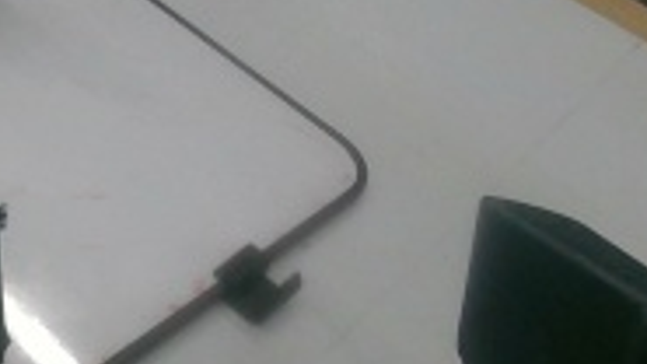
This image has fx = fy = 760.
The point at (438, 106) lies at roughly 30.7 centimetres from the camera.
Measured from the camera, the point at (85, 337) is 17.3 centimetres away.
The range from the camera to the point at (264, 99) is 26.6 centimetres.
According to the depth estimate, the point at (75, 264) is 18.7 centimetres from the camera.
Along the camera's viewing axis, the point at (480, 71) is 33.7 centimetres out.
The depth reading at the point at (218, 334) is 19.2 centimetres.
